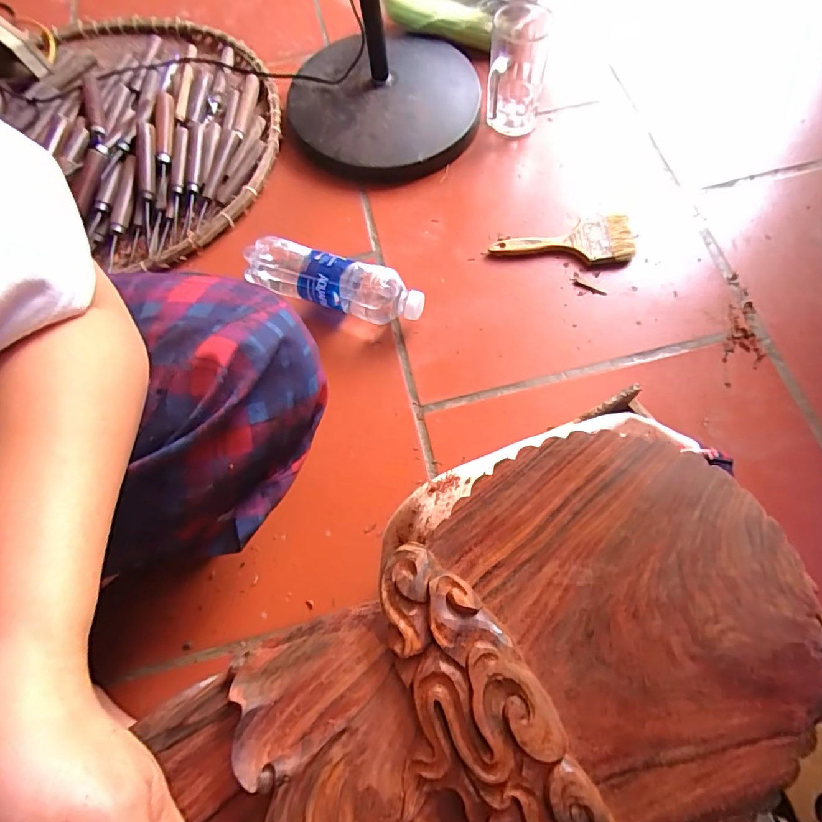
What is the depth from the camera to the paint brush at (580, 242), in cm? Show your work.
Edges: (488, 254), (635, 237)
True size parallel to the image plane ≈ 18.7 cm
Size in pixels = √((635 − 488)² + (254 − 237)²) = 148 px
Focal length ≈ 470 px
Distance from the camera = focal length × true size / size in pixels = 470 × 18.7 / 148 = 59.4 cm
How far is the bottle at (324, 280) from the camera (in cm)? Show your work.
Edges: (244, 254), (423, 310)
True size parallel to the image plane ≈ 22.0 cm
Size in pixels = √((423 − 244)² + (310 − 254)²) = 188 px
Distance from the camera = focal length × true size / size in pixels = 470 × 22.0 / 188 = 55.0 cm
